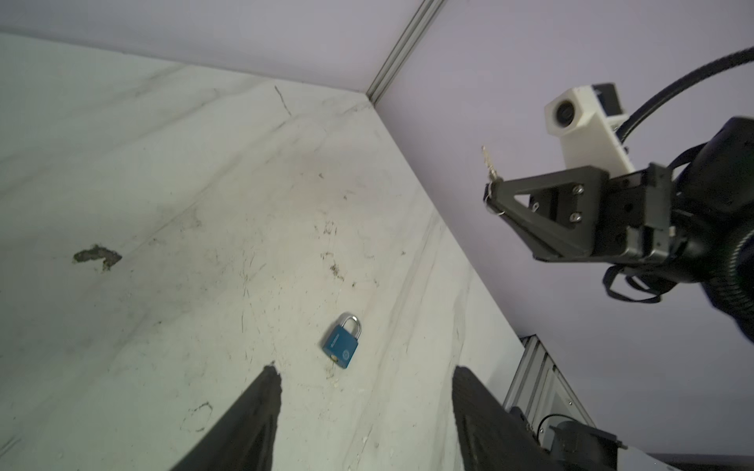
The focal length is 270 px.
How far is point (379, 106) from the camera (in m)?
0.769
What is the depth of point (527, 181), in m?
0.210
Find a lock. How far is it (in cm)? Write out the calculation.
Location: (341, 344)
Endpoints: (332, 331), (356, 347)
Apparent size = √((356 − 332)² + (347 − 331)²) = 29 px
Actual size ≈ 3.8 cm
Distance from the camera = focal length × actual size ÷ apparent size = 270 × 3.8 ÷ 29 = 35.4 cm
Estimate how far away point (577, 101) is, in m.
0.224
